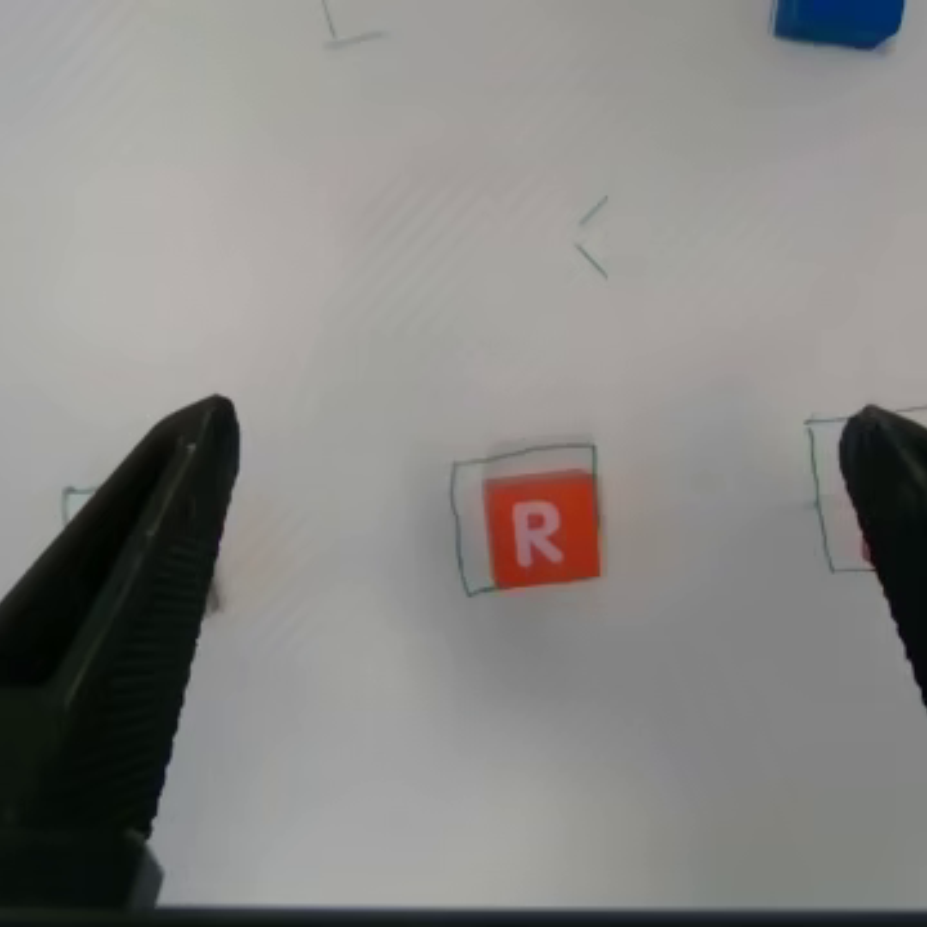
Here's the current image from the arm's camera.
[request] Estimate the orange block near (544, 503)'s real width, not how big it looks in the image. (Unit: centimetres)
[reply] Approx. 3.0 cm.
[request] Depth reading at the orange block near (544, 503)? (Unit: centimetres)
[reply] Approx. 22.9 cm.
